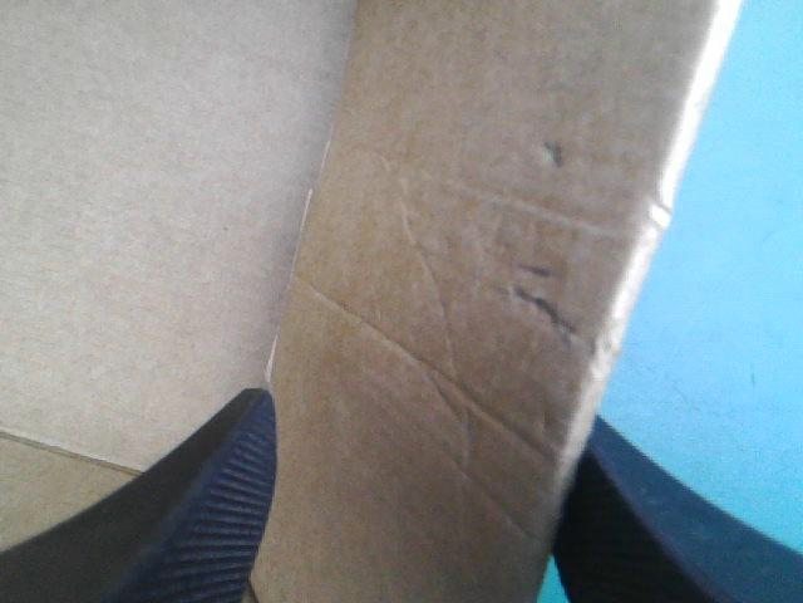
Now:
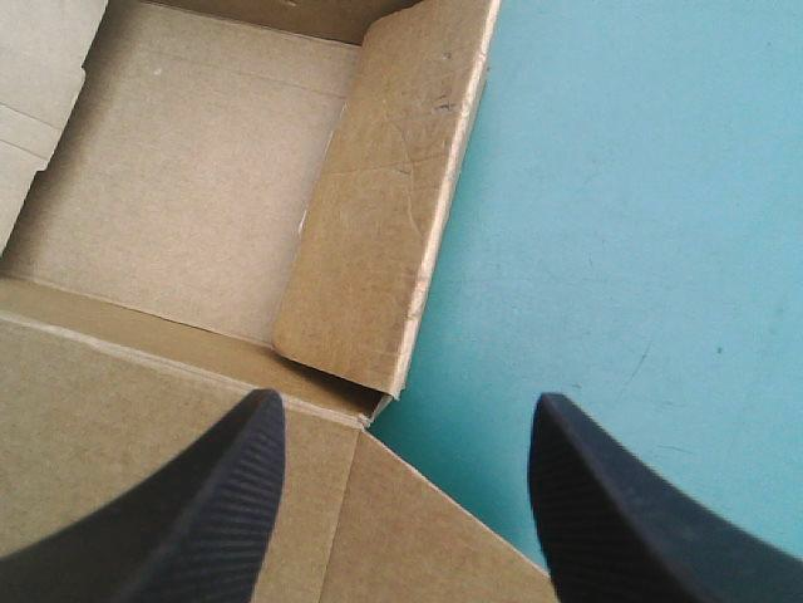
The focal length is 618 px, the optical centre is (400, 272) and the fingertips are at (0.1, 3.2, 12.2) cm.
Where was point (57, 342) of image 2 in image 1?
out of view
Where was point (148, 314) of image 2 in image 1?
[51, 449]
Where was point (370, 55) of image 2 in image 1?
[375, 28]
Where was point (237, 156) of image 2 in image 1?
[146, 193]
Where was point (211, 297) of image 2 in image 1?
[138, 423]
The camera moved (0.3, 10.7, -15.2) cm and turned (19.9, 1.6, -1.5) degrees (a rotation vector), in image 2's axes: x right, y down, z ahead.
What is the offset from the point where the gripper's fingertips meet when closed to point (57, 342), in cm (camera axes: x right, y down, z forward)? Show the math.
Same point in image 1: out of view, so can't triangulate
Depth ≈ 21.6 cm
Right of the camera ≈ -11.8 cm
Down from the camera ≈ 2.4 cm
From the fingertips = (right, down, depth) - fingertips = (-11.8, 2.4, 21.6) - (0.1, 3.2, 12.2) = (-11.9, -0.8, 9.4) cm
Between the fingers? no
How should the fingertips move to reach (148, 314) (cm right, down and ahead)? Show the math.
Same point in image 1: (51, 449)
Lens distortion: small
With the camera's turn undone = (51, 449) rotated by (-19.9, -1.6, 1.5) degrees = (-49, 713)
Parallax in y = 713 - 314 = 399 px
Pixels from centre = 713 - 272 = 441 px
Depth = (focal length · move down - pixels from centre · move ahead) / parallax = (618 · 10.7 - 441 · (-15.2)) / 399 = (6612.6 - (-6703.2)) / 399 = 13315.8 / 399 = 33.4 cm
Right of the camera ≈ -13.4 cm
Down from the camera ≈ 2.3 cm
From the fingertips = (right, down, depth) - fingertips = (-13.4, 2.3, 33.4) - (0.1, 3.2, 12.2) = (-13.5, -0.9, 21.2) cm
Between the fingers? no
